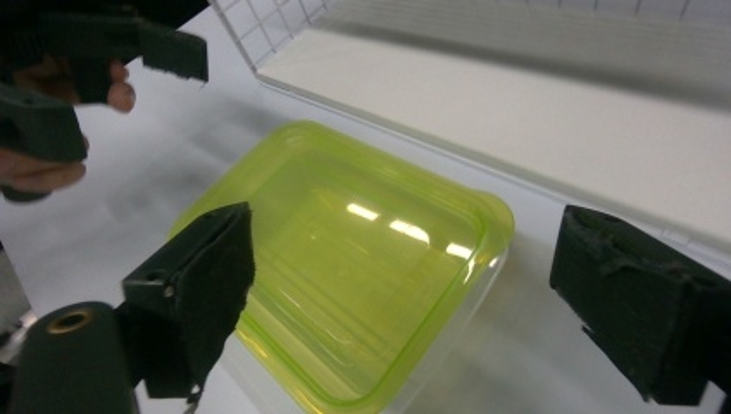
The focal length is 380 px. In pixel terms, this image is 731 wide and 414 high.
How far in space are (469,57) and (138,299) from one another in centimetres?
27.0

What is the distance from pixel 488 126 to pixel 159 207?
0.834ft

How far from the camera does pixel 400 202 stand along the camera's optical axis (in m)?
0.227

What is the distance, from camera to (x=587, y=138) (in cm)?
20.5

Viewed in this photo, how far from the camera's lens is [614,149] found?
0.197m

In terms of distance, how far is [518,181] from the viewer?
0.217 meters

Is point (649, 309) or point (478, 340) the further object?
point (478, 340)

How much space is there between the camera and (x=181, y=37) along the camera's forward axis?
0.201 m

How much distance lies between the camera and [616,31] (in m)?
0.246

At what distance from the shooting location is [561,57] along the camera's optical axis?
0.246 metres

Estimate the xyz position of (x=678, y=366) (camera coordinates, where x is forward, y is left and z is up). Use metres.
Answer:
(0.062, -0.053, -0.027)

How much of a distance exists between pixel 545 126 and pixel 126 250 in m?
0.301

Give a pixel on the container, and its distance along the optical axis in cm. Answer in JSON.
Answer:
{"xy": [352, 266], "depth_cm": 21.8}

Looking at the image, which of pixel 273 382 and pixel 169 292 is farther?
pixel 273 382

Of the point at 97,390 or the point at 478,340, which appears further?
the point at 478,340

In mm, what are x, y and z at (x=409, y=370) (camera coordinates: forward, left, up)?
(132, -16, -58)

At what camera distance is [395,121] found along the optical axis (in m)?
0.257

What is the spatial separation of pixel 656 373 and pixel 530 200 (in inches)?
6.17
